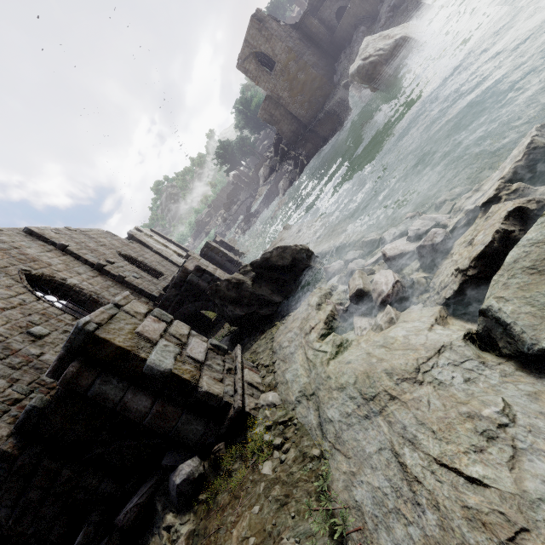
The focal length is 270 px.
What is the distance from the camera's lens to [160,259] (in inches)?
872

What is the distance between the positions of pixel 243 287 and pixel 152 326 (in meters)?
3.83

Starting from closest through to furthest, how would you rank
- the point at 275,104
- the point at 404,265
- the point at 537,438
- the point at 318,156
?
1. the point at 537,438
2. the point at 404,265
3. the point at 318,156
4. the point at 275,104

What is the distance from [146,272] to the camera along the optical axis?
17.1 m

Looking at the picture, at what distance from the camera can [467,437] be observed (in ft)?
7.63

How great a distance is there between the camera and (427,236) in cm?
514

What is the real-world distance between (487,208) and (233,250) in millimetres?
29114

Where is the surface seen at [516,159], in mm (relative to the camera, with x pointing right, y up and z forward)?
(4022, 1860, 4492)

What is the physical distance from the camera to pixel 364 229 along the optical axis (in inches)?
367

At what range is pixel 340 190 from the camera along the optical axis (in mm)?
14492

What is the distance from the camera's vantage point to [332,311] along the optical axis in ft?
20.2

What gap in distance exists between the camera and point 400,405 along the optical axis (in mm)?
3119

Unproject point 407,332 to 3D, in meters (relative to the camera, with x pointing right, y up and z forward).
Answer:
(1.99, -0.88, 4.01)

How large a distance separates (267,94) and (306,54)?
21.1 feet

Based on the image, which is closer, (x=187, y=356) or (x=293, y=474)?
(x=293, y=474)

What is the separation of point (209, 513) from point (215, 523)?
25 centimetres

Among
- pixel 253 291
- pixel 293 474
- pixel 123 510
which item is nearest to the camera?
pixel 293 474

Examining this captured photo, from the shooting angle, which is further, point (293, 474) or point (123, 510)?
point (123, 510)

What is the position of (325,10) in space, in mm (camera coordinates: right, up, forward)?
(6088, 29954, 31172)

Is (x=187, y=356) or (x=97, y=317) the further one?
(x=187, y=356)

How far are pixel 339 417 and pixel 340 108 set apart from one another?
101 ft

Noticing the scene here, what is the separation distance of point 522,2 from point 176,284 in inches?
711

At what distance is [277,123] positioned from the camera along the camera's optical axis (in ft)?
129
